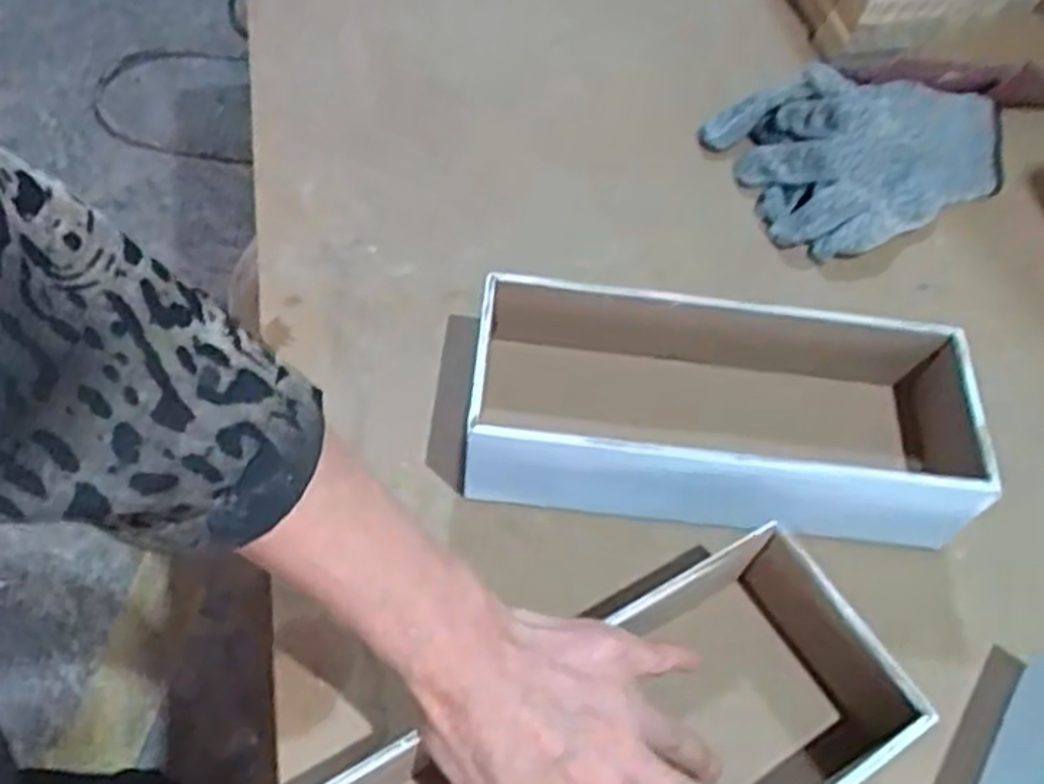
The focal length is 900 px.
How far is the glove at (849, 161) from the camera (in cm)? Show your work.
Endpoints: (697, 139), (1000, 139)
Actual size ~ 21.0 cm
Size in the image = 1000 - 697 = 303 px
Distance from the camera = focal length * actual size / size in the image = 900 * 21.0 / 303 = 62.4 cm
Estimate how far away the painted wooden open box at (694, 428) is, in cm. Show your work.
Endpoints: (472, 385), (992, 445)
Actual size ~ 28.0 cm
Size in the image = sqrt((992 - 472)**2 + (445 - 385)**2) = 523 px
Distance from the camera = focal length * actual size / size in the image = 900 * 28.0 / 523 = 48.2 cm
